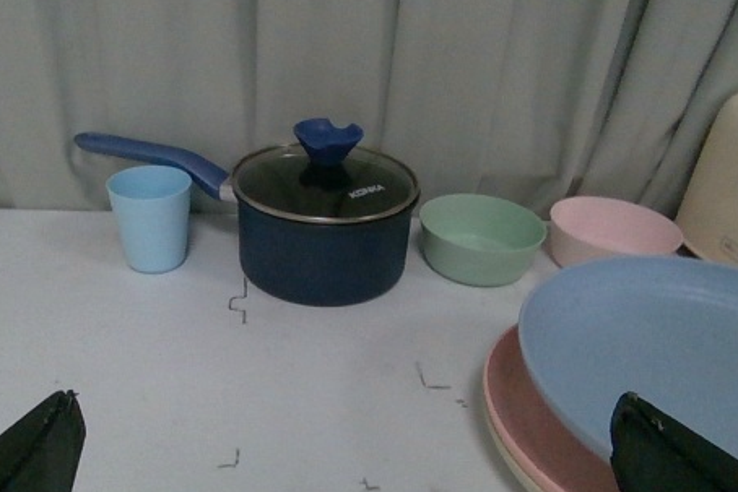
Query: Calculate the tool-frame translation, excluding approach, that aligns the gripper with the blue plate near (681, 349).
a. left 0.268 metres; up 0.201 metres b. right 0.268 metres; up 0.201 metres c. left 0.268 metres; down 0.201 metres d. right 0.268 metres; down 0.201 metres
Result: d
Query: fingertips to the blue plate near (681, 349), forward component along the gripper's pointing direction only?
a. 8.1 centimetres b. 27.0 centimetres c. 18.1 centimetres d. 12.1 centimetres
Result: b
